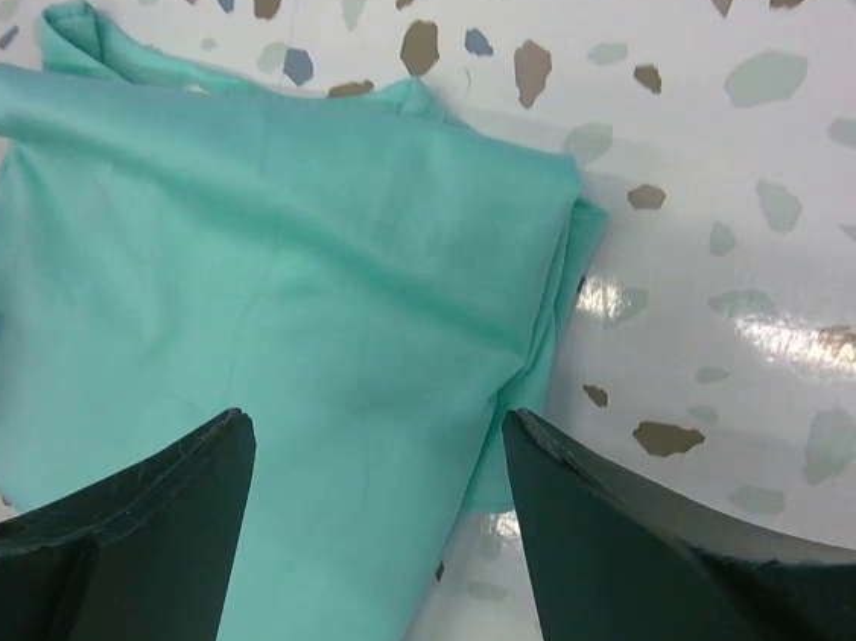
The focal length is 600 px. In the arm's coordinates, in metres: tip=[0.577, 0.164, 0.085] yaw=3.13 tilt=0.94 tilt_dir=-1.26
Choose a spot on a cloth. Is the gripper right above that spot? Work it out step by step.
Cloth: at (355, 269)
Spot straight below the gripper: (436, 406)
Error right in the image ≈ -0.026 m
Error up in the image ≈ 0.045 m
Image right, in the arm's axes = (cos(yaw), sin(yaw)) = (cos(3.13), sin(3.13)) = (-1.000, 0.012)
Image up, in the arm's axes = (-sin(yaw), cos(yaw)) = (-0.012, -1.000)
Move = error right × image right + error up × image up = -0.026 × (-1.000, 0.012) + 0.045 × (-0.012, -1.000) = (0.025, -0.045) m
Goal = tip + move = (0.577, 0.164) + (0.025, -0.045) = (0.602, 0.119) m
Distance to move = √(0.025² + (-0.045)²) = 0.051 m
Lined up (within 0.02 m)? 0.051 ≥ 0.02, so no
